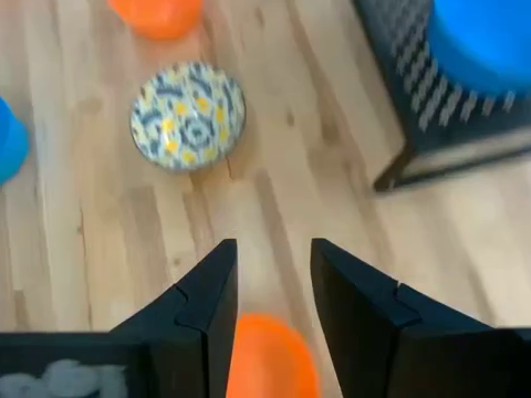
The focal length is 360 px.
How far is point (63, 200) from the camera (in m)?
0.42
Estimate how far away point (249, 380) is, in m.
0.35
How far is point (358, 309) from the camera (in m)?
0.07
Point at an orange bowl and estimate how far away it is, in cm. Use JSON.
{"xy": [273, 370], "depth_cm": 34.7}
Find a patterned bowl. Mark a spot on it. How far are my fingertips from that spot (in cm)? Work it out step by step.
Where the fingertips would meet: at (283, 258), depth ≈ 10.9 cm
Patterned bowl: at (187, 121), depth ≈ 41.5 cm
Forward = object depth - fingertip depth = 41.5 - 10.9 = 30.6 cm
Right of the fingertips ≈ -8.1 cm
Down from the fingertips ≈ -10.6 cm
Total distance = √(forward² + right² + down²) = √(30.6² + (-8.1)² + (-10.6)²) = 33.4 cm
